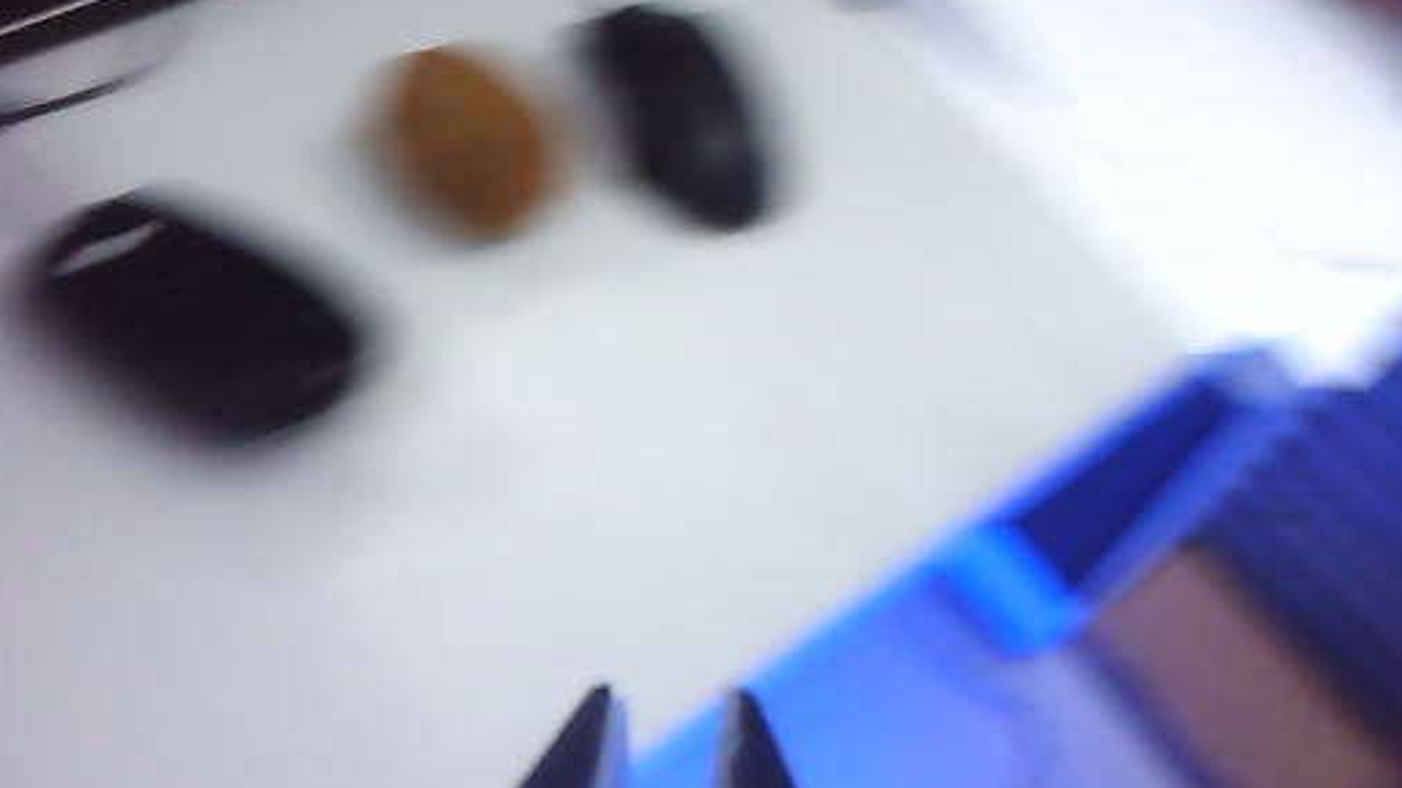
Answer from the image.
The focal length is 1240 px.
Prompt: Across, is the kiwi bigger than 100 millimetres? True or false?
Response: False

Prompt: Work out how far the kiwi is from the camera's viewpoint. Measure in mm.
Response: 408

